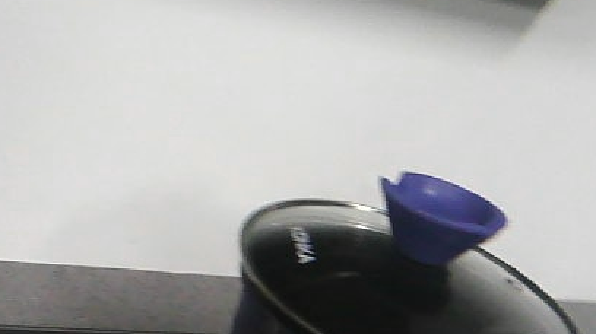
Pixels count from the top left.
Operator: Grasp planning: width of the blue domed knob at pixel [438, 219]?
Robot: 4.3cm.
